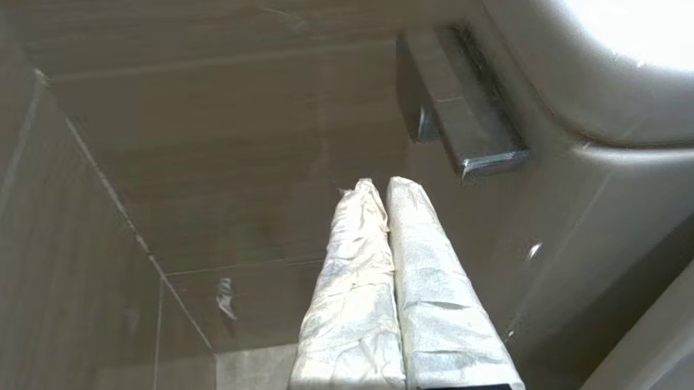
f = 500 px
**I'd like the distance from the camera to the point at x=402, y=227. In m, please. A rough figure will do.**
0.10 metres

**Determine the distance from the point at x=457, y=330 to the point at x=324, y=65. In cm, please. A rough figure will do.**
36 centimetres

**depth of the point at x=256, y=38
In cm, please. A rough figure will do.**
38 centimetres

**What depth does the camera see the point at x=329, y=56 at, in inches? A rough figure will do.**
16 inches

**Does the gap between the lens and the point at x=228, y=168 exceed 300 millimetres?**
yes

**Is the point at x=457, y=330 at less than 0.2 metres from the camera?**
yes

